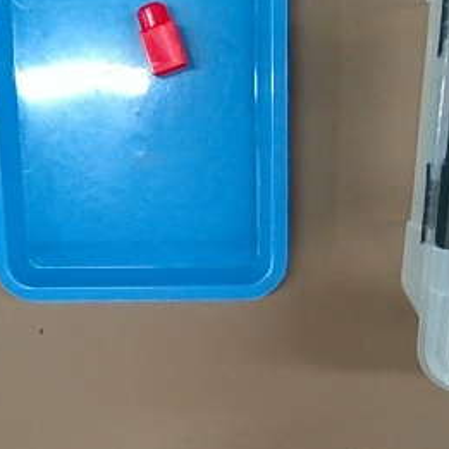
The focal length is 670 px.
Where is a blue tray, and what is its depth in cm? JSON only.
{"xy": [138, 184], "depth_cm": 60.8}
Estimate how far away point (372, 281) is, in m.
0.615
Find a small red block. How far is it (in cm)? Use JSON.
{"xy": [162, 42], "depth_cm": 55.7}
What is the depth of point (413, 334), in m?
0.622
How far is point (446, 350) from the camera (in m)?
0.451
